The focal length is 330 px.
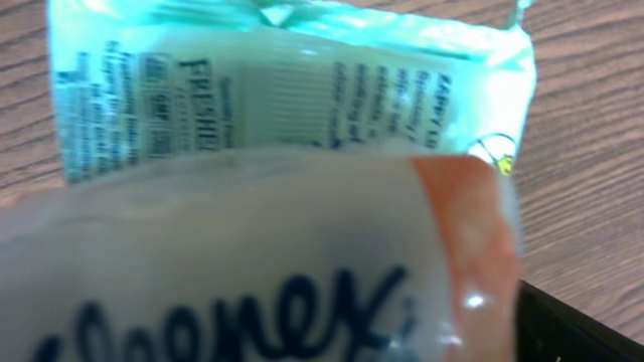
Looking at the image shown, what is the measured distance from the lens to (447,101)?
0.500 ft

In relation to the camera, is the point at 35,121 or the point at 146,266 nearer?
the point at 146,266

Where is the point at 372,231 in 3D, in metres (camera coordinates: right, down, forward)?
(0.014, 0.014, 0.092)

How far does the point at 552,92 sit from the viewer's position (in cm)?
17.3

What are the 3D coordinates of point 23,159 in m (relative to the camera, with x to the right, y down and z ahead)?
(-0.125, -0.010, 0.135)

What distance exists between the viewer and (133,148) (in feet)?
0.430

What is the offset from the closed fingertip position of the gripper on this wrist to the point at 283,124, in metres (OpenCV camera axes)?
(-0.016, -0.059, 0.045)

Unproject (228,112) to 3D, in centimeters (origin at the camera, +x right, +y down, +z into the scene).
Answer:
(-3.9, -2.9, 13.5)

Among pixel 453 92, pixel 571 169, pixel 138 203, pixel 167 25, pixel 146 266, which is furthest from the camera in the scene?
pixel 571 169

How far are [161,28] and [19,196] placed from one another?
93 mm

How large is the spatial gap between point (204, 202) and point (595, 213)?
0.216 meters

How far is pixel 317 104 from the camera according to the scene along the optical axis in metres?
0.140

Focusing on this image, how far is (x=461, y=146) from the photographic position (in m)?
0.162

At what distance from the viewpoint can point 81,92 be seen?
127 mm

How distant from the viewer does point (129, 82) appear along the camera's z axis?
125 millimetres

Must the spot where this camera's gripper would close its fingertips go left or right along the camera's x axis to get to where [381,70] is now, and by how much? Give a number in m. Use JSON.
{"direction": "right", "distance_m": 0.026}

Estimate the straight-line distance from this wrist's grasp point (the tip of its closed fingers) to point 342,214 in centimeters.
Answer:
2.5

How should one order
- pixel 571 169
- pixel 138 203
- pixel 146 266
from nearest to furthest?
pixel 146 266 → pixel 138 203 → pixel 571 169

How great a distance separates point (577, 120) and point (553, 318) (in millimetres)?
159

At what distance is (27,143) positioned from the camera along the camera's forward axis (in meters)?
0.135

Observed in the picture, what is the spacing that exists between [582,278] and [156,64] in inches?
9.97

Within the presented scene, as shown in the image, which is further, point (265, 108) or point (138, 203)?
point (265, 108)

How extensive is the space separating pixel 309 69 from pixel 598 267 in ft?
0.682

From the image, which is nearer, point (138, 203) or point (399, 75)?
point (138, 203)

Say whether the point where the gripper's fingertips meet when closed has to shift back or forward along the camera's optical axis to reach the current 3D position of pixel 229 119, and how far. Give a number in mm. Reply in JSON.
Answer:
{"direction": "forward", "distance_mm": 40}

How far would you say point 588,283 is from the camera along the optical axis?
0.196 m

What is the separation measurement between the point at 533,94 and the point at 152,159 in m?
0.189
